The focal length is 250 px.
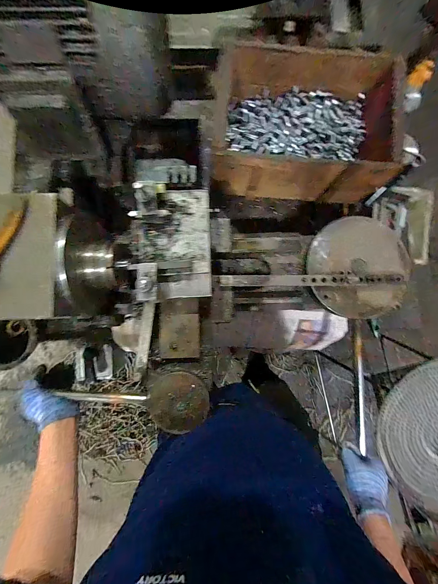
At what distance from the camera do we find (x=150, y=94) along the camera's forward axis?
47.0cm

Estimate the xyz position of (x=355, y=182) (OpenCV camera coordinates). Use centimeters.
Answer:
(28.1, -22.6, 51.6)

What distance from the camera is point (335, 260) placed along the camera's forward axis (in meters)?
0.472

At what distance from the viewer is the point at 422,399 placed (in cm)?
65.8

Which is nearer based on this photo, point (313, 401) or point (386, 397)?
point (386, 397)

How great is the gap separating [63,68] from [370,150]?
0.614 m

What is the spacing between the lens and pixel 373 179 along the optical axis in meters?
0.504

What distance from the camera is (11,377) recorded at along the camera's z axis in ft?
1.894

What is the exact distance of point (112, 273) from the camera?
14.18 inches

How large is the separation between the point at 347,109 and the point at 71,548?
0.925 m

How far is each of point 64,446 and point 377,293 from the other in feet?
1.936

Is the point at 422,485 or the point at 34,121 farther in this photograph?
the point at 422,485

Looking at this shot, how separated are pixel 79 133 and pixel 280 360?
121.3cm

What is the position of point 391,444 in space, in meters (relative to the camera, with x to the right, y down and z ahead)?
(0.440, 0.390, 0.640)

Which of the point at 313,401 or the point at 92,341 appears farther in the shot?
the point at 313,401

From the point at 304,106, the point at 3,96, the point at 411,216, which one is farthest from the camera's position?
the point at 411,216

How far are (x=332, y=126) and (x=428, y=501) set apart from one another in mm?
926

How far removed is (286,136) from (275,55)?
17.1cm

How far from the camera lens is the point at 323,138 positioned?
55.3 centimetres

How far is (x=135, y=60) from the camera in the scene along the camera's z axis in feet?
1.382

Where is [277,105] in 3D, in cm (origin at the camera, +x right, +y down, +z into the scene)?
(13.2, -42.0, 56.4)

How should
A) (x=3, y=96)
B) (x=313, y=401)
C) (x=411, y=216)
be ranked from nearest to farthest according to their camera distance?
(x=3, y=96)
(x=411, y=216)
(x=313, y=401)

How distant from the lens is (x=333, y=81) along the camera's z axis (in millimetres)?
568
